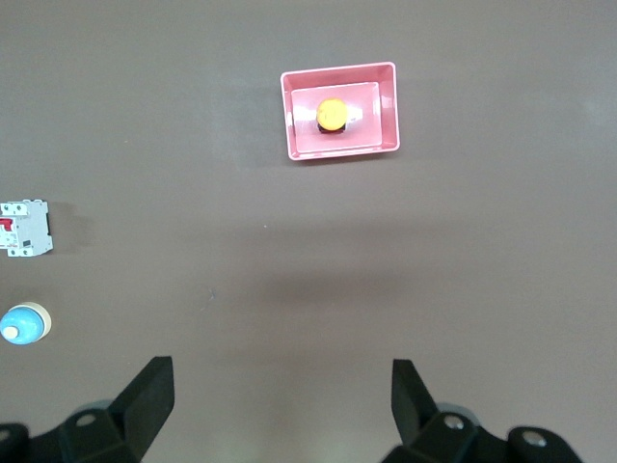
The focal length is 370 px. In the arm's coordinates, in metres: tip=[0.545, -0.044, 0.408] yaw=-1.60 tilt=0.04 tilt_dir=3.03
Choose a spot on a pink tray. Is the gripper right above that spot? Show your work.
Pink tray: at (388, 107)
Going straight down, the gripper lands at: (302, 229)
Error right in the image ≈ 0.120 m
Error up in the image ≈ 0.172 m
Image right, in the arm's axes = (cos(yaw), sin(yaw)) = (cos(-1.60), sin(-1.60)) = (-0.029, -1.000)
Image up, in the arm's axes = (-sin(yaw), cos(yaw)) = (1.000, -0.029)
Move = error right · image right + error up · image up = 0.120 · (-0.029, -1.000) + 0.172 · (1.000, -0.029) = (0.169, -0.125) m
Target = tip + move = (0.545, -0.044) + (0.169, -0.125) = (0.714, -0.169) m
Length of the move = √(0.169² + (-0.125)²) = 0.210 m
Lined up (within 0.02 m)? 0.210 ≥ 0.02, so no
